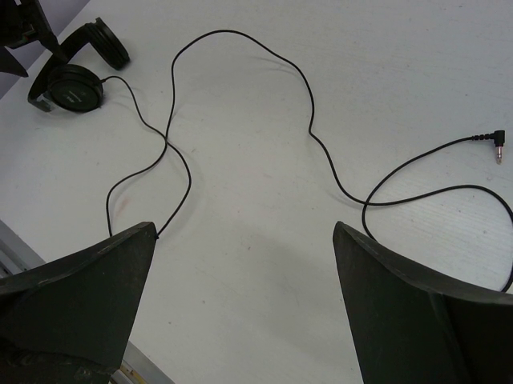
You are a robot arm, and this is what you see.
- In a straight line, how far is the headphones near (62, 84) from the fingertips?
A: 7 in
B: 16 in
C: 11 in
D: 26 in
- B
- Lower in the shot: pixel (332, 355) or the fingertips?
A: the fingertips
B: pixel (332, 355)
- B
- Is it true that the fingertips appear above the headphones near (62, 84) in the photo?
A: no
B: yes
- A
